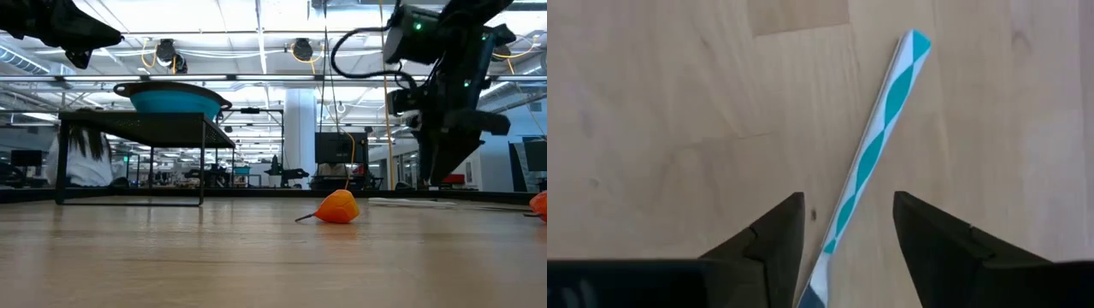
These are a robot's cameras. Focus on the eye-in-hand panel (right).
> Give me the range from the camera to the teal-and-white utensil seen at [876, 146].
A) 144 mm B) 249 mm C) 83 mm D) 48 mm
A)
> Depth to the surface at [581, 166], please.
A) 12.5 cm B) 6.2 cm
A)
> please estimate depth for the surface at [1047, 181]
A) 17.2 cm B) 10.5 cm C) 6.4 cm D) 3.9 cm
A)
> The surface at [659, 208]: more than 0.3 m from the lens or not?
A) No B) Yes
A)
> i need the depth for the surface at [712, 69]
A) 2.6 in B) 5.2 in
B)
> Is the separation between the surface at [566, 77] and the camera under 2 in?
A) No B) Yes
A)
